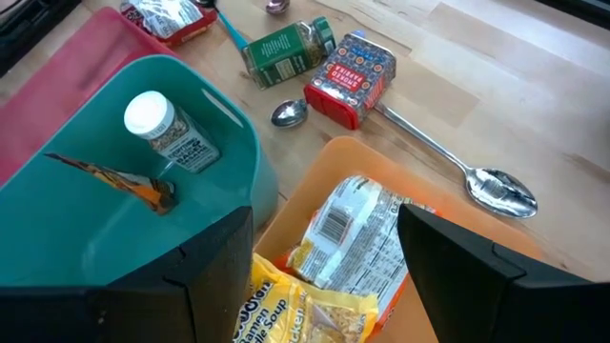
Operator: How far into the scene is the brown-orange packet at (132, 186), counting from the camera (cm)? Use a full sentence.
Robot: The brown-orange packet at (132, 186) lies at roughly 29.7 cm from the camera.
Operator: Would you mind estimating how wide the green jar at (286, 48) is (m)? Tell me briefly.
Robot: The green jar at (286, 48) has a width of 0.056 m.
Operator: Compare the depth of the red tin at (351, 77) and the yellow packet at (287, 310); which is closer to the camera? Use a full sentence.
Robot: Comparing how far the red tin at (351, 77) and the yellow packet at (287, 310) are from the camera, the nearer is the yellow packet.
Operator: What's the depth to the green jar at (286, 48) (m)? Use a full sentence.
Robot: From the viewpoint of this photo, the green jar at (286, 48) is 0.355 m away.
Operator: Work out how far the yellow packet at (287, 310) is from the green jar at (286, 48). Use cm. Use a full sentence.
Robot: Taking depth into account, the yellow packet at (287, 310) and the green jar at (286, 48) are 27.5 cm apart.
